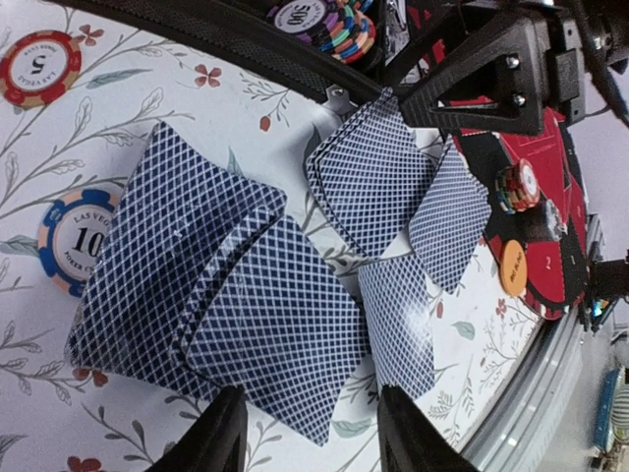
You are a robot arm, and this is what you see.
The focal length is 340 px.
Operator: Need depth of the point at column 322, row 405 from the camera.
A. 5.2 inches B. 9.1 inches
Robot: A
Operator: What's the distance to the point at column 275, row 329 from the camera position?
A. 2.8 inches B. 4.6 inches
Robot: B
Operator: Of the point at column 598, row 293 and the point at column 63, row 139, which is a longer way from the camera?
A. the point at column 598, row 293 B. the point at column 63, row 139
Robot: A
